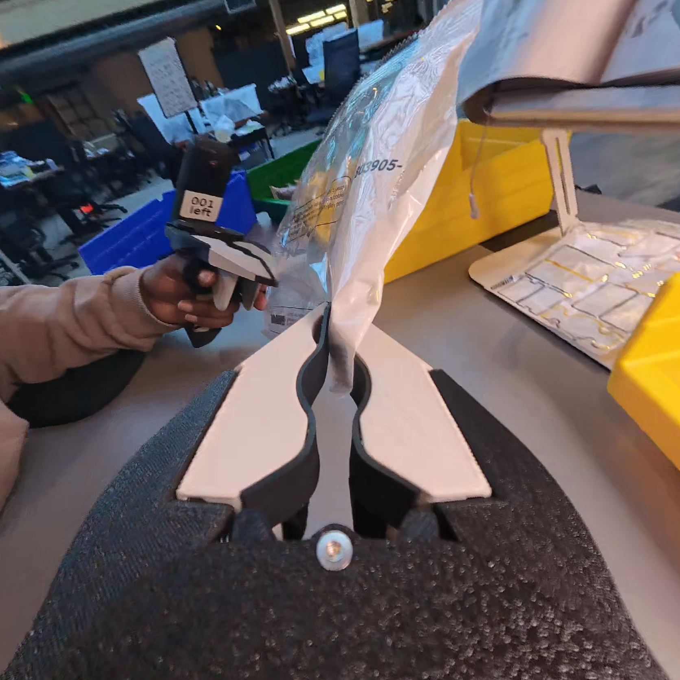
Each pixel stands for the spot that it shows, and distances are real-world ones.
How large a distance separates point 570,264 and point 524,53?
0.19m

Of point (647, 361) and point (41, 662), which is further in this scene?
point (647, 361)

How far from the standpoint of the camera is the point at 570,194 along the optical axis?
0.32m

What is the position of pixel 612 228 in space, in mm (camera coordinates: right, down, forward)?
(268, -111, 326)

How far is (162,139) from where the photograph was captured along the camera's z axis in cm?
261.7

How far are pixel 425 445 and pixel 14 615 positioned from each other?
327 millimetres

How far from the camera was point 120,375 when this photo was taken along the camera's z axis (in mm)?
388

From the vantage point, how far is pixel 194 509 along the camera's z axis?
6.1 cm

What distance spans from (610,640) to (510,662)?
17 mm

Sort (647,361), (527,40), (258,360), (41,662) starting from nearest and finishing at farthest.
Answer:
(41,662), (258,360), (647,361), (527,40)

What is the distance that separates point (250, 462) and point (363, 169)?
0.10 m

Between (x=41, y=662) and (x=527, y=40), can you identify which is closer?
(x=41, y=662)

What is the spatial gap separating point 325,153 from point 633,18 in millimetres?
189

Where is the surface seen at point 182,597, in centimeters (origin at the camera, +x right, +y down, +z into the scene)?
(-2.2, 3.6, 4.6)

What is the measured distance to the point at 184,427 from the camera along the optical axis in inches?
3.04

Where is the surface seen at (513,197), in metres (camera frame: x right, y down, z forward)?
(0.206, -0.171, 0.393)

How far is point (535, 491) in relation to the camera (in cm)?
6.5

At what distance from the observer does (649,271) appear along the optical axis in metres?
0.28

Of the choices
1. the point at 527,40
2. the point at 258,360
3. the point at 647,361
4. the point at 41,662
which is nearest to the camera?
the point at 41,662

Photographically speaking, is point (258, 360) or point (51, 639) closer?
point (51, 639)

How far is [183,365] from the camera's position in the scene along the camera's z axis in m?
0.39

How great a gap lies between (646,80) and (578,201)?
1.006 ft

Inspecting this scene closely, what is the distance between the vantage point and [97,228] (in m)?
4.17
